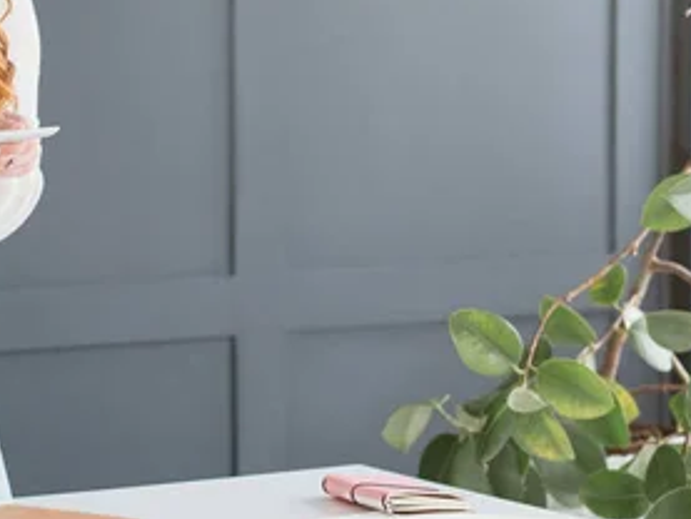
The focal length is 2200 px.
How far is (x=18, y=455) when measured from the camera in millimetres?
3967

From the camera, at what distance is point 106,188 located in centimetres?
400

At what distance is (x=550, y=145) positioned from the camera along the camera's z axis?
174 inches

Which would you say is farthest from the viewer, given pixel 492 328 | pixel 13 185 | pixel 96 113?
pixel 96 113

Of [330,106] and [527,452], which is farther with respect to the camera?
[330,106]

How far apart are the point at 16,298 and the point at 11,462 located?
0.99ft

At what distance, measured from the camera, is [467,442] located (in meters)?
3.39

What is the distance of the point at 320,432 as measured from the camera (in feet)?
14.0

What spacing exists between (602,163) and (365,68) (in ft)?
1.87

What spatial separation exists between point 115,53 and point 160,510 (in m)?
1.60

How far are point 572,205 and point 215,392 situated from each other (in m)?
0.85

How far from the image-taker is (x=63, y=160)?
3.96m

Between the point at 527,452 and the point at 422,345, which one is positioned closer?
the point at 527,452

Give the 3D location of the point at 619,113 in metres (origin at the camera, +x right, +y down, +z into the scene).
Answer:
(0.55, -0.29, 4.47)

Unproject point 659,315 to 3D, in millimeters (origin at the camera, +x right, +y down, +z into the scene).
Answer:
(491, 87, 3495)

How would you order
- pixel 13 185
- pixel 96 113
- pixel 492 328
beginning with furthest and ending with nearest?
pixel 96 113 > pixel 492 328 > pixel 13 185

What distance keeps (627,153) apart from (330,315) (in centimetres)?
73

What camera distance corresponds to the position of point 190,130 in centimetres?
407

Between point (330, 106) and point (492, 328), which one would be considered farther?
point (330, 106)

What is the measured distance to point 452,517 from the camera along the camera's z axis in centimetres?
250

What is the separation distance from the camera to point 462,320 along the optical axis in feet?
10.8

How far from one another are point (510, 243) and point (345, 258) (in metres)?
0.37

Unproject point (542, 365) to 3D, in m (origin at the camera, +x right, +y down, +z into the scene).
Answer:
(0.28, 0.15, 3.22)
